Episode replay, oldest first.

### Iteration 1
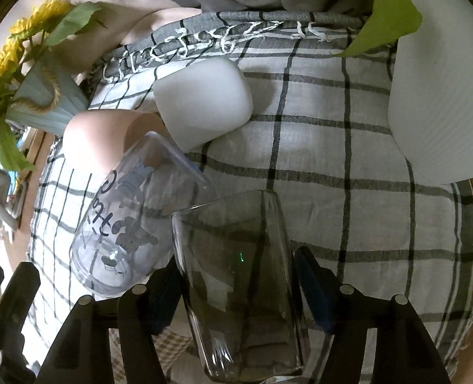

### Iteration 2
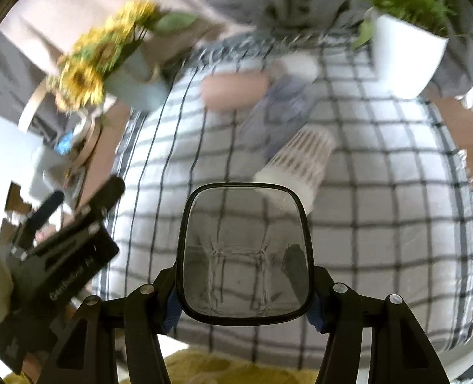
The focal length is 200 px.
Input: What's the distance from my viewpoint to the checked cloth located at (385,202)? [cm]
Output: 20.2
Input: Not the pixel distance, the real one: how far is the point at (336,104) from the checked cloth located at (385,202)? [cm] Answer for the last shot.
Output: 17.4
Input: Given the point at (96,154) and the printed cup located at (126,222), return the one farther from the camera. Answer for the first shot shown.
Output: point at (96,154)
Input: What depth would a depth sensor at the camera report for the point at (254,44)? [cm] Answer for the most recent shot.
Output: 36.5
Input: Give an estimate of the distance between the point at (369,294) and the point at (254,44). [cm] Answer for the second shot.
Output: 51.1
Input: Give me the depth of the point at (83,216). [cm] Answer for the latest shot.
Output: 9.9
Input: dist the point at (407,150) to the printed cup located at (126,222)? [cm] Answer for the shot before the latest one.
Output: 21.4
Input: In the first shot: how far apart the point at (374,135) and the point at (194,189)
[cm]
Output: 15.4
